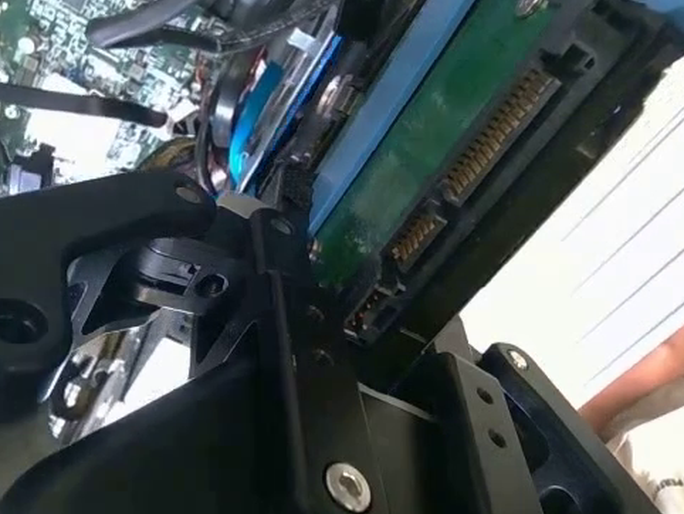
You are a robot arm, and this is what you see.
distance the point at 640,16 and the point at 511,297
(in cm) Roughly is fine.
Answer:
36cm
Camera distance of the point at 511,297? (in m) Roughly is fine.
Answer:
0.42m
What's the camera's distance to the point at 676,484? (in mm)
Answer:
622mm
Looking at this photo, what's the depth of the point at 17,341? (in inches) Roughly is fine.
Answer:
3in
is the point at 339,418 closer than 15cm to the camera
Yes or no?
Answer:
yes
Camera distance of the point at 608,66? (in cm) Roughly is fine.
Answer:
8cm
